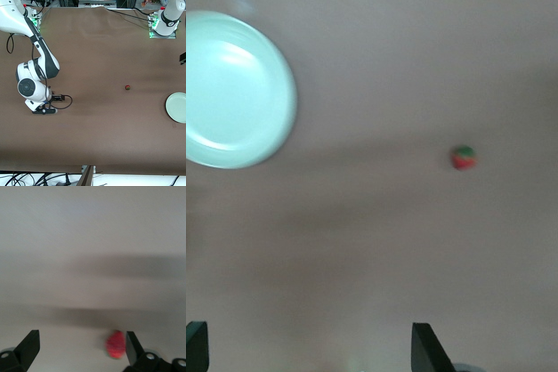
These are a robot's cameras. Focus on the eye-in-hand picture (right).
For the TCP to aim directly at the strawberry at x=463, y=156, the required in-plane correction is 7.9 inches right and 3.7 inches up.
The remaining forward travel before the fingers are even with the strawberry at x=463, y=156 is 13.7 inches.
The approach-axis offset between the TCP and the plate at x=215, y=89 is 12.9 inches.
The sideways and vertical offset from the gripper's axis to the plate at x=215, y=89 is 6.0 inches left and 7.3 inches up.
